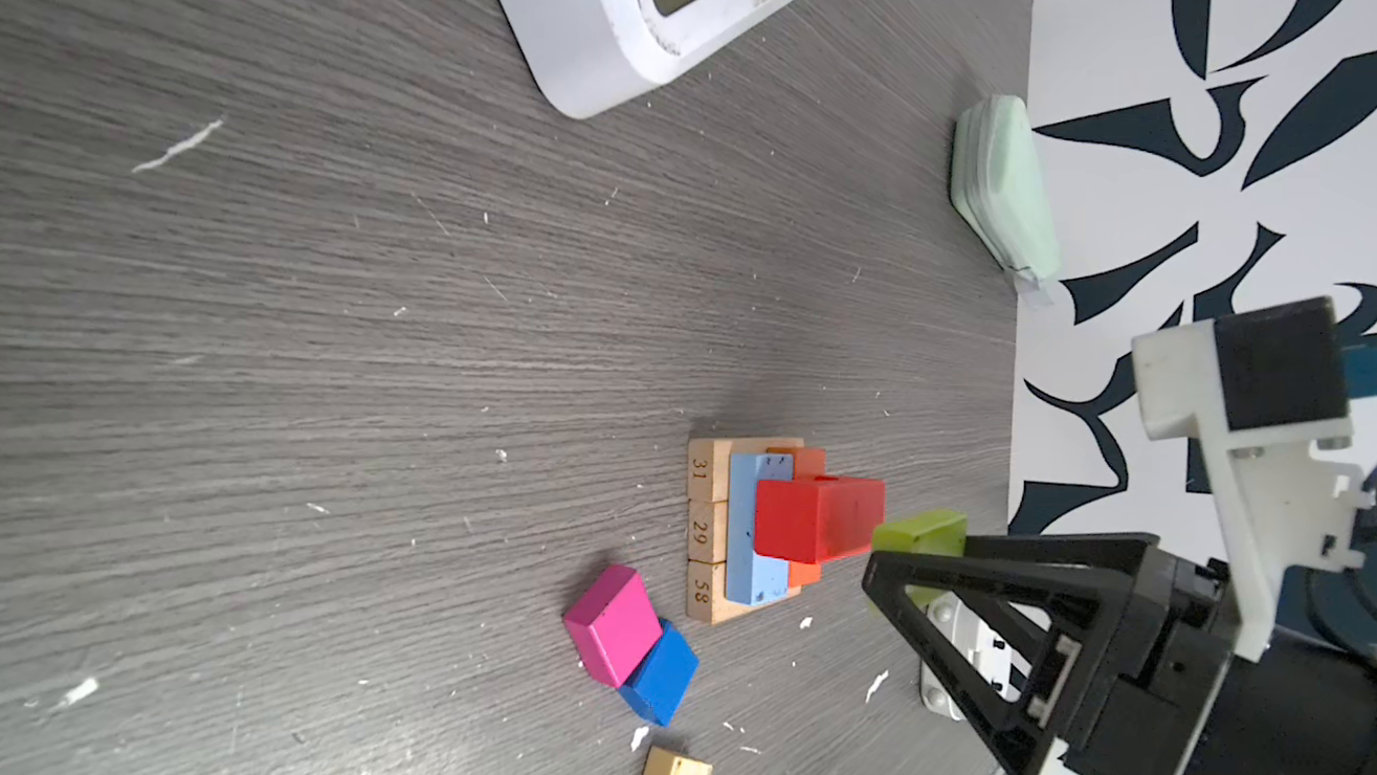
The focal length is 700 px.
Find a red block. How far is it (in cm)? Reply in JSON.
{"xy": [816, 516], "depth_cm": 28.2}
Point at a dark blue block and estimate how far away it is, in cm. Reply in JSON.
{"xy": [654, 691], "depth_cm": 27.5}
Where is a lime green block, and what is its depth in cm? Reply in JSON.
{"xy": [927, 534], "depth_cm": 25.0}
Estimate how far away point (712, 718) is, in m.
0.331
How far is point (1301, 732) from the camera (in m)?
0.179
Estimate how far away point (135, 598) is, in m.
0.160
